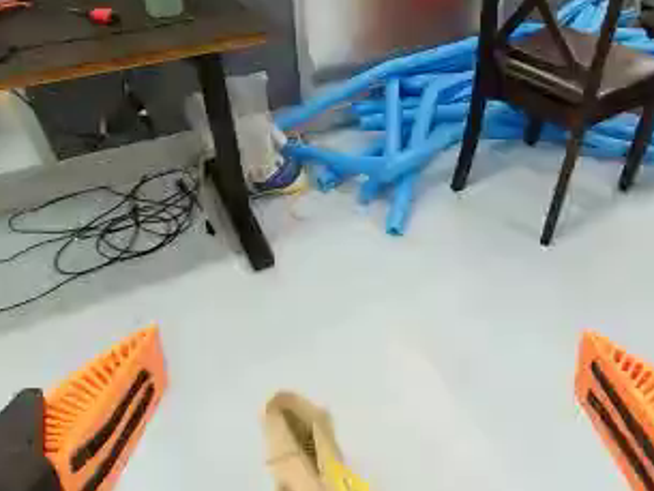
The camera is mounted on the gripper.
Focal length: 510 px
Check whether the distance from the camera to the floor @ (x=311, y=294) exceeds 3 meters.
No
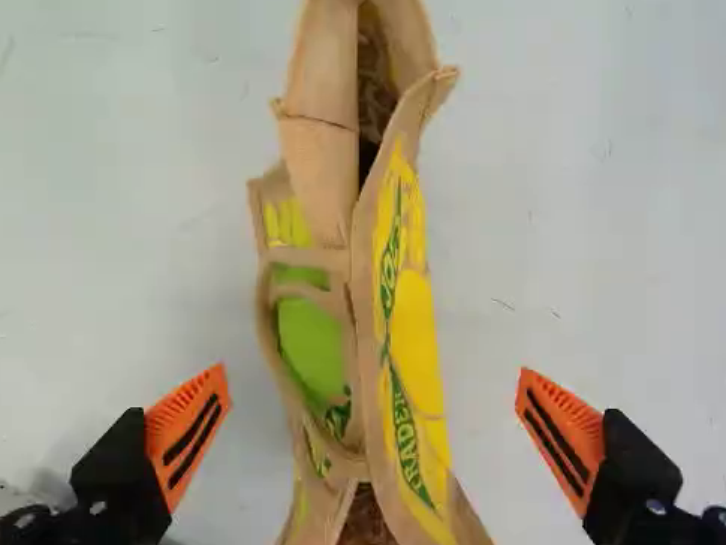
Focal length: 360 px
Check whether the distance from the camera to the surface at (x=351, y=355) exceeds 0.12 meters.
Yes
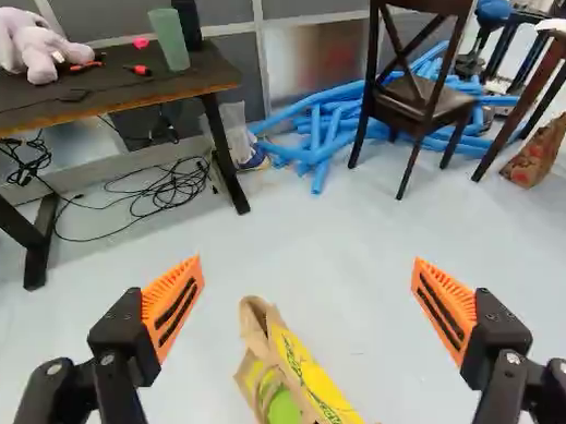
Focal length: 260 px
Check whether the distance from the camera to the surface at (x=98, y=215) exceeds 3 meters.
No
